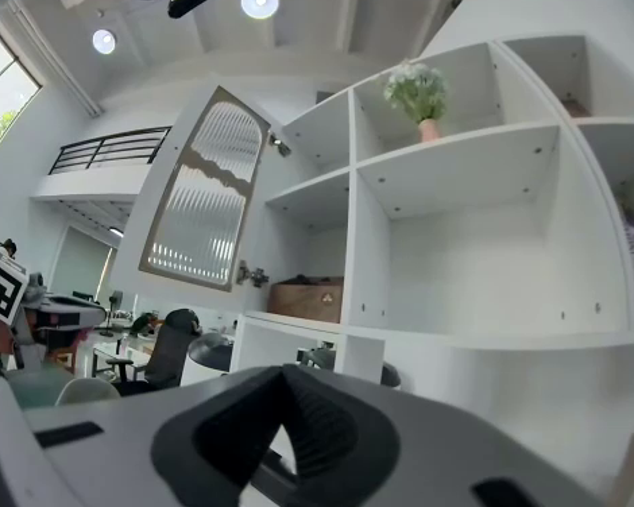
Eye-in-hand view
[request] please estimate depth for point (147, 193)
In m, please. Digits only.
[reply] 0.309
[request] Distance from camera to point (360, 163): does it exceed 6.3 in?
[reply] Yes
